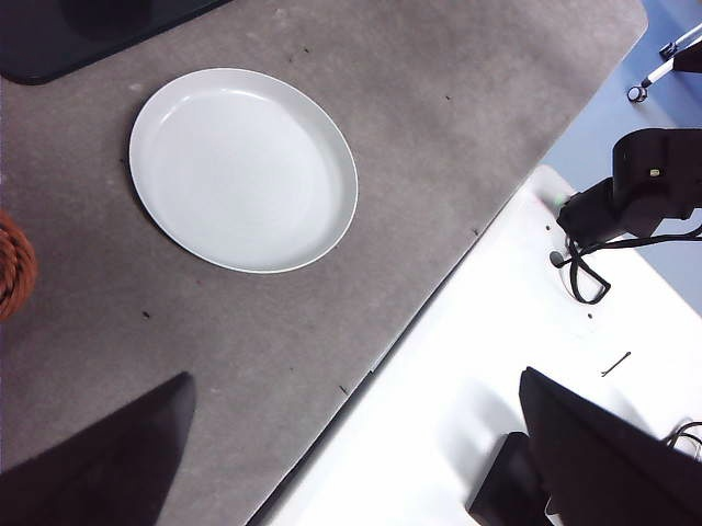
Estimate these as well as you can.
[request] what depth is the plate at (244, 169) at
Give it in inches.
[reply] 16.6 inches
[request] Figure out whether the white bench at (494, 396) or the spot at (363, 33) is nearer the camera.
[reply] the white bench at (494, 396)
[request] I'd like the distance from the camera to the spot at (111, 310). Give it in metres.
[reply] 0.348 metres
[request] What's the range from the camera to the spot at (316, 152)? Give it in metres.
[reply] 0.458 metres
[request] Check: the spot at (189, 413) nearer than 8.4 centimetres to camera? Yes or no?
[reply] no
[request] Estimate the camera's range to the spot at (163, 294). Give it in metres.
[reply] 0.366 metres
